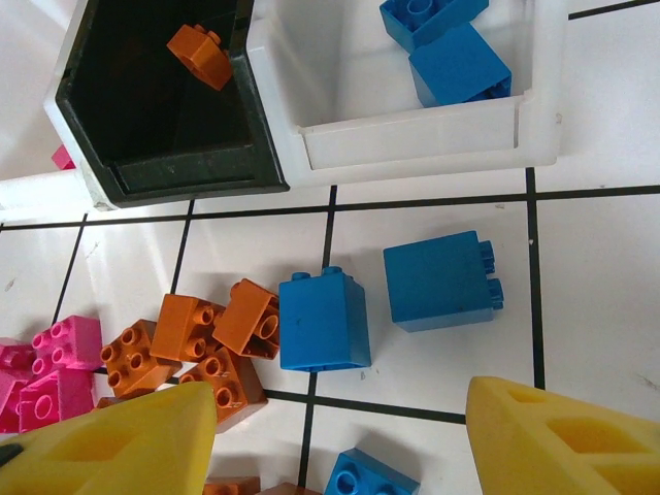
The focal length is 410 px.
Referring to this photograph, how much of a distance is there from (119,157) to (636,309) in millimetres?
272

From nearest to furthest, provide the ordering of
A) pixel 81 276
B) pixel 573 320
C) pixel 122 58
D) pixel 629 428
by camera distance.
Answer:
pixel 629 428, pixel 573 320, pixel 122 58, pixel 81 276

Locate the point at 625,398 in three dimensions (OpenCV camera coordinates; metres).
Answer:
(0.111, 0.055, 0.152)

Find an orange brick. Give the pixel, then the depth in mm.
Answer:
(201, 57), 260 mm

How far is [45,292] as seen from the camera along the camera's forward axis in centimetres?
29.2

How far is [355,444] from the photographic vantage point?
183mm

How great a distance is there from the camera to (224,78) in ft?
0.920

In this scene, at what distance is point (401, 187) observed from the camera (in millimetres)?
214

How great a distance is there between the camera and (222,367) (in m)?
0.193

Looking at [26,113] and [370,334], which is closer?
[370,334]

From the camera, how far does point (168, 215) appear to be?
0.888 feet

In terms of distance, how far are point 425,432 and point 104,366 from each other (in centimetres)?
19.7

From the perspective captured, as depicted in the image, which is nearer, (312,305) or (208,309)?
(312,305)

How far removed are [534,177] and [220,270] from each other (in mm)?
175

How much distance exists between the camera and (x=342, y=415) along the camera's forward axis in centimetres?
18.9

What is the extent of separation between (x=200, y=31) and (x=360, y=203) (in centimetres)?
16.4

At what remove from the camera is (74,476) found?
0.057 metres

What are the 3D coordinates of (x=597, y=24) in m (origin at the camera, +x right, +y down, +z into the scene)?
(0.134, -0.114, 0.201)
